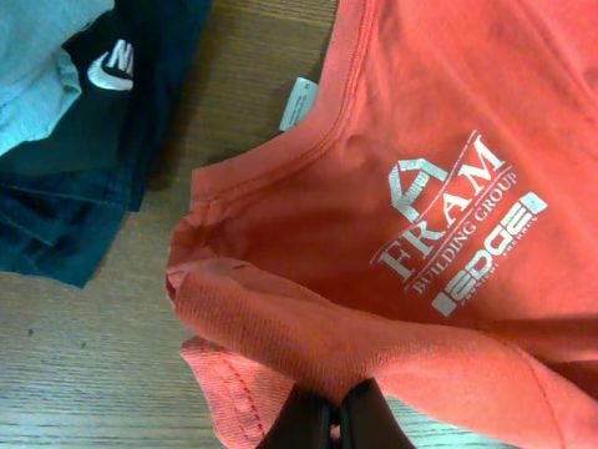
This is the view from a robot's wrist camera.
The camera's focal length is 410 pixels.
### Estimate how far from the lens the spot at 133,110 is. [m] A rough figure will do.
0.21 m, roughly.

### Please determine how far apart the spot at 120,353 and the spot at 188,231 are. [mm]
Looks like 89 mm.

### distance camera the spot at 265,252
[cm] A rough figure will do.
I'd say 24 cm.

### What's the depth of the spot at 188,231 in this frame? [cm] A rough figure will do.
Depth: 23 cm.

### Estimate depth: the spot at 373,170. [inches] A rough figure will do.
About 9 in from the camera.

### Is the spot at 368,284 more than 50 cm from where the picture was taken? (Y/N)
N

